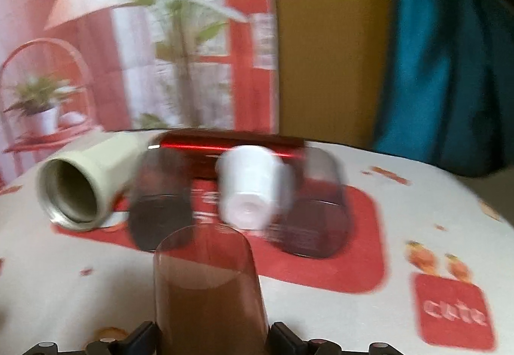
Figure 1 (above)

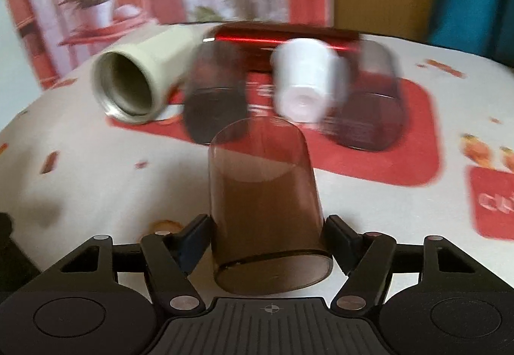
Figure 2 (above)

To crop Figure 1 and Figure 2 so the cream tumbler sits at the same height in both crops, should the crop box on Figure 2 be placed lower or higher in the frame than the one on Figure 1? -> Higher
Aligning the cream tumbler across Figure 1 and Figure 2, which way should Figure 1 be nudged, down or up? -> Up
